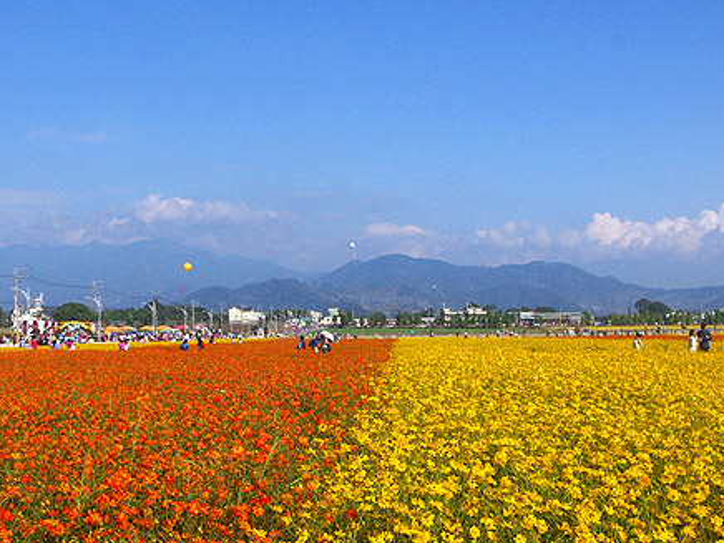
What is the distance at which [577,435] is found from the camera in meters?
8.25

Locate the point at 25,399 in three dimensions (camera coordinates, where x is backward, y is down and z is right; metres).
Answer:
(-11.56, 2.11, -5.50)

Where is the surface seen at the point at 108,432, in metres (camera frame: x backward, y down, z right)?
(-8.70, 1.98, -3.10)

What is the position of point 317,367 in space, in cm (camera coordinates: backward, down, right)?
(-1786, 241, -111)

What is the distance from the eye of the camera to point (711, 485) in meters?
6.38

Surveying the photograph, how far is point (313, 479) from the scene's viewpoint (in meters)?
6.35

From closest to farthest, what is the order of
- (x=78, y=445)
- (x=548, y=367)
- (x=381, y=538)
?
(x=381, y=538) < (x=78, y=445) < (x=548, y=367)

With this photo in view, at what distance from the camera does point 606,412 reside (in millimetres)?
9280

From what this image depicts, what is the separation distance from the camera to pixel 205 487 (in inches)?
238

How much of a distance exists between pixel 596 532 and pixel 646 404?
19.4 feet

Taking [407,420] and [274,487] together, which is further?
[407,420]

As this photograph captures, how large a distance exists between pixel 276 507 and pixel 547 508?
2.01 m

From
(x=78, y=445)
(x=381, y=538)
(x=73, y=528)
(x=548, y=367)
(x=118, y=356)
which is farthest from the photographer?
(x=118, y=356)

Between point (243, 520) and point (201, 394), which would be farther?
point (201, 394)

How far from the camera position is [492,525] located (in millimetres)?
5110

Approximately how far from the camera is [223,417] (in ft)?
31.5

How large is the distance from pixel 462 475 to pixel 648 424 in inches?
133

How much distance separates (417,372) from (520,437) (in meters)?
9.07

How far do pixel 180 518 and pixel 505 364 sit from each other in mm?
14874

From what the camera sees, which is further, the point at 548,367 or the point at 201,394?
the point at 548,367

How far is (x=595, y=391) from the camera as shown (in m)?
11.9

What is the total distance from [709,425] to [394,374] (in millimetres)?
9469

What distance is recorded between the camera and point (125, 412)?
10109mm
